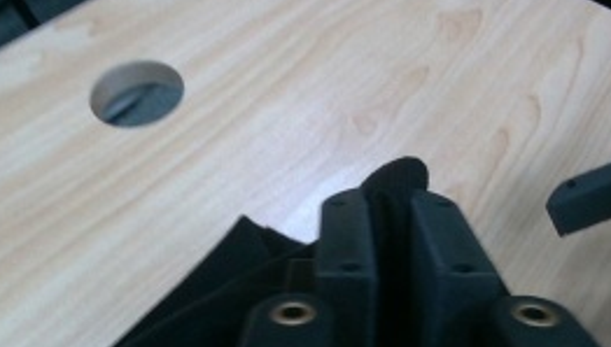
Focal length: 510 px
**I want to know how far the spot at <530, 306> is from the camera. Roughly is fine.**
about 67 mm

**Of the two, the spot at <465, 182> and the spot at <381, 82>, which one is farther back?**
the spot at <381, 82>

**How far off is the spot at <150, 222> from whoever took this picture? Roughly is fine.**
about 237 mm

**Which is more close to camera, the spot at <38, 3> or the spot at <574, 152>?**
the spot at <574, 152>

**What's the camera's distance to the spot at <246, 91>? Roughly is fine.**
about 283 mm

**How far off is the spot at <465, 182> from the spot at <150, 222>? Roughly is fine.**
about 152 mm

